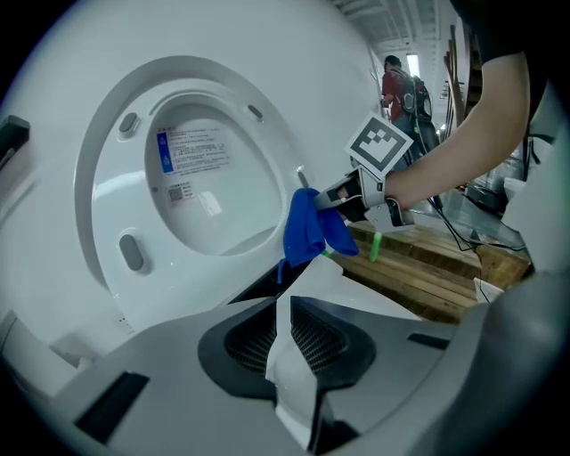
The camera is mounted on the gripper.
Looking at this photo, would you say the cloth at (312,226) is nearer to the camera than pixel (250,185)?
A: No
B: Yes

B: Yes

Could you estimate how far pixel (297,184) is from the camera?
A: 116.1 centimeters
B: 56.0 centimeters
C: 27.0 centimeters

C: 27.0 centimeters

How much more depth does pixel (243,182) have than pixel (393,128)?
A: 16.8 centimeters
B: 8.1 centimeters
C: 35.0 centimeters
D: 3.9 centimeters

A: 16.8 centimeters

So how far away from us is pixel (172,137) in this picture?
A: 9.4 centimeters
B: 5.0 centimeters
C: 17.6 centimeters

C: 17.6 centimeters

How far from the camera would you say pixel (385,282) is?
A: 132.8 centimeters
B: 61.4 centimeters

B: 61.4 centimeters

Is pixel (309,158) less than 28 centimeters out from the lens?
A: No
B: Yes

A: No

